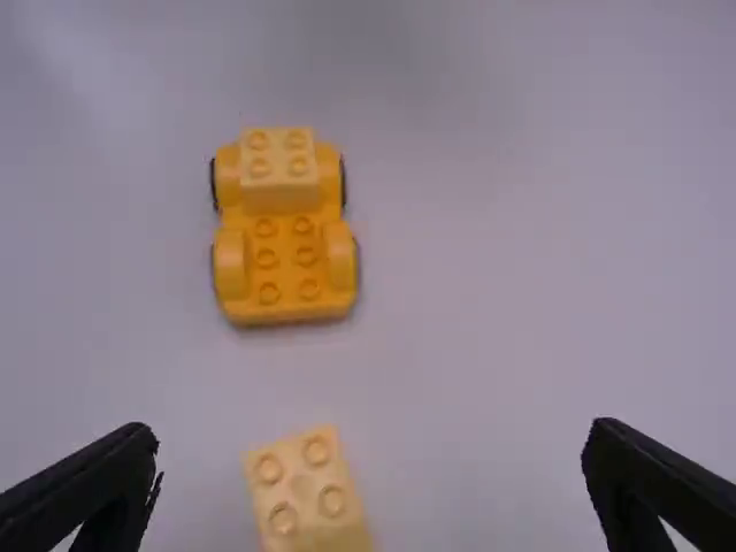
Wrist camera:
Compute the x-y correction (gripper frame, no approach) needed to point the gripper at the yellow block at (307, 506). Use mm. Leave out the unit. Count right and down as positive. [-21, 56]
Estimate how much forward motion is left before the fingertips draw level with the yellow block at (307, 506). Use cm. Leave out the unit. 2.8
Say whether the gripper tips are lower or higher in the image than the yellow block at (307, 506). higher
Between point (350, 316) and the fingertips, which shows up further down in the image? the fingertips
